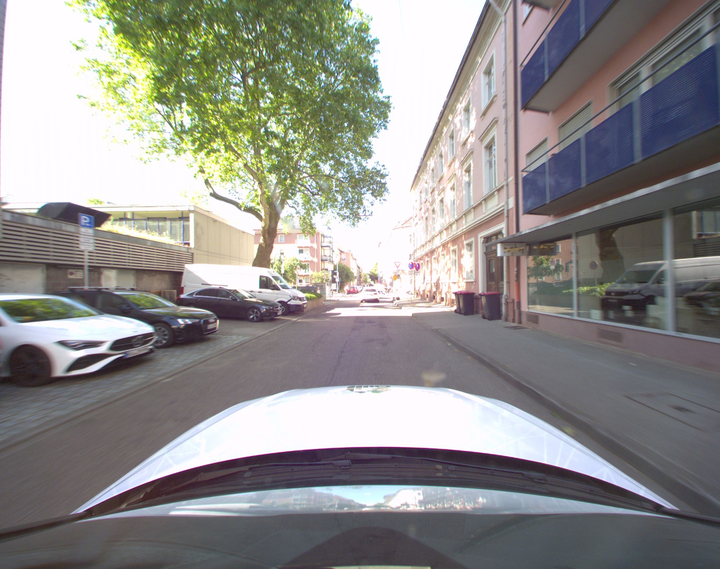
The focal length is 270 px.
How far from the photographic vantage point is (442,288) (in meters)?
18.9

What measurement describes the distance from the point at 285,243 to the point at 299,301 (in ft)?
138

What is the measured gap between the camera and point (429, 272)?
2310cm

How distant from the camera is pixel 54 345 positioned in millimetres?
4299

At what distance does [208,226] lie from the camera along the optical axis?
20.9 m

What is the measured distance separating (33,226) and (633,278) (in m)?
21.6

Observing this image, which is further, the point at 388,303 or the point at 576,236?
the point at 388,303

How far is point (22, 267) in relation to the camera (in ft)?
34.2

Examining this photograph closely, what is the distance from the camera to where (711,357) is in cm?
400

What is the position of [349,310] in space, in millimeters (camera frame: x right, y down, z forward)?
(-988, 1799, 17687)

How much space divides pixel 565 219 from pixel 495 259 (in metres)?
5.87

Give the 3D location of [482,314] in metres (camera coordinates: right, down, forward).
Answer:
(4.72, 1.26, 10.78)

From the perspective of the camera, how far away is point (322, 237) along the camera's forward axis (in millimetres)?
56949

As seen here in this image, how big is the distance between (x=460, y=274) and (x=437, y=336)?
7666 millimetres

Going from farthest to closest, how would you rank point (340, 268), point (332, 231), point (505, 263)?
point (340, 268)
point (332, 231)
point (505, 263)

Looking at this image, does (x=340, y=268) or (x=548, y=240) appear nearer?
(x=548, y=240)

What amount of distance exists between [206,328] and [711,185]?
1014 cm

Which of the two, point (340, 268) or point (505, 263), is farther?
point (340, 268)

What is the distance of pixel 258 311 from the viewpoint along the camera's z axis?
1169 cm

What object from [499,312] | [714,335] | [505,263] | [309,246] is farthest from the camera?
[309,246]

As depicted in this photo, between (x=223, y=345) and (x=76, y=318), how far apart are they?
119 inches

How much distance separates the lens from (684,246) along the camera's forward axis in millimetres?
6454

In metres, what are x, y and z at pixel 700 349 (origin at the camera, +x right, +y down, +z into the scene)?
(5.13, 1.01, 4.12)
